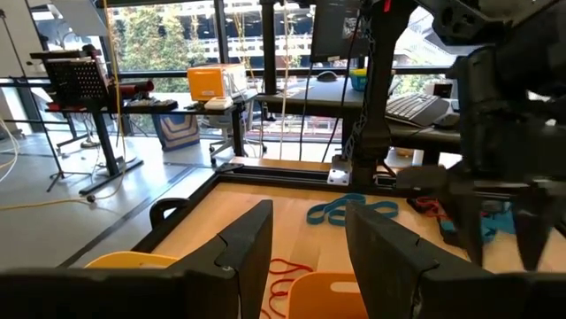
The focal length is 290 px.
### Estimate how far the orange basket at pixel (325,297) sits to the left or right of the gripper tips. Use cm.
right: 3.5 cm

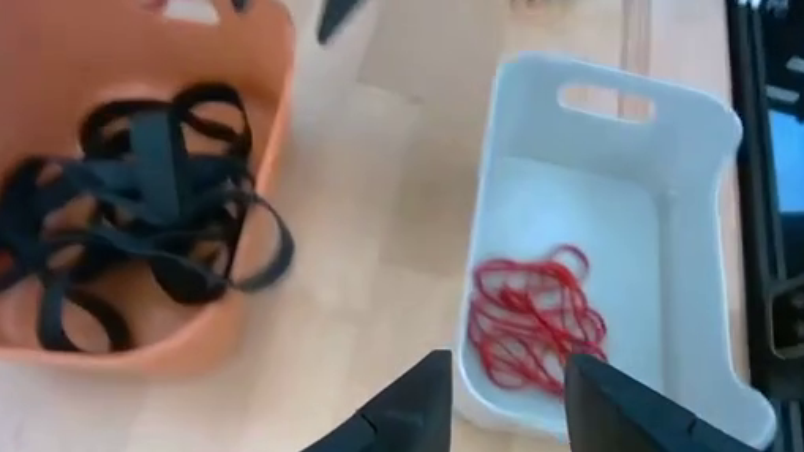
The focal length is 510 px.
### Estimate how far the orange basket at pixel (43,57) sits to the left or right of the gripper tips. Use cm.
left: 22.6 cm

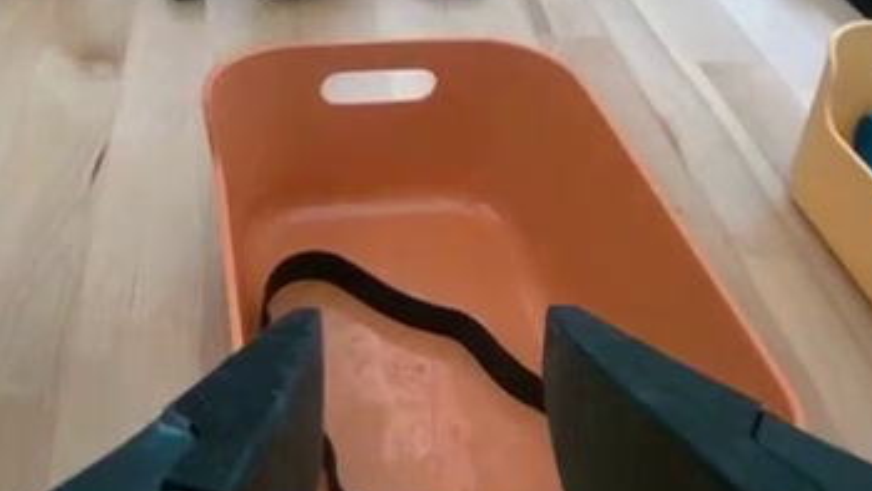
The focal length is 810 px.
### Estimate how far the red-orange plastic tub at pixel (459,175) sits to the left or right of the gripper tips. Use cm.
right: 3.7 cm

